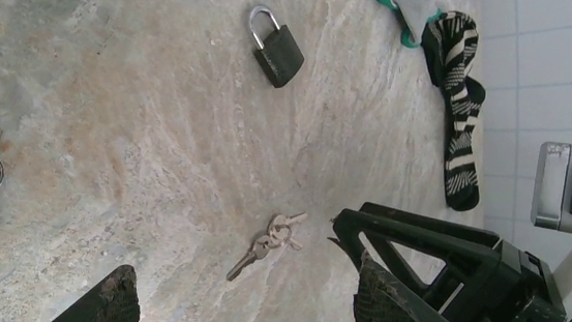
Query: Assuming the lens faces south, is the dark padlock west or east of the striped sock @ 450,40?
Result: East.
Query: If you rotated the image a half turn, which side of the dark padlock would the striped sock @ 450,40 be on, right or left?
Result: Left.
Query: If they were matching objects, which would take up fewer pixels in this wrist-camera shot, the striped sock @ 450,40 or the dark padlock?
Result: The striped sock.
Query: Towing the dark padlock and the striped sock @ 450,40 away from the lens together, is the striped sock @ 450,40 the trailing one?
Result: No.
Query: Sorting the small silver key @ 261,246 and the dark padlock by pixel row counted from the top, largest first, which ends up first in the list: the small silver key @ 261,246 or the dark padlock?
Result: The small silver key.
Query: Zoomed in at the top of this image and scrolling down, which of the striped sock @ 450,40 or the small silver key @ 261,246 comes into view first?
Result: The striped sock.
